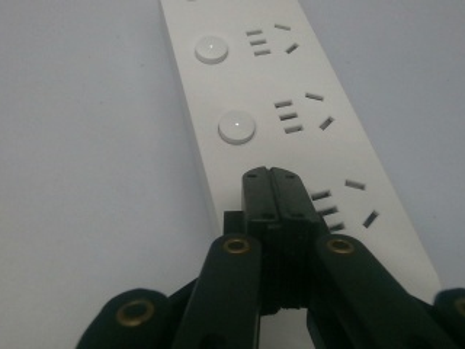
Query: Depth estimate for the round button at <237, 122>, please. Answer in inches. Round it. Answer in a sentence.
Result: The depth of the round button at <237, 122> is 5 inches.
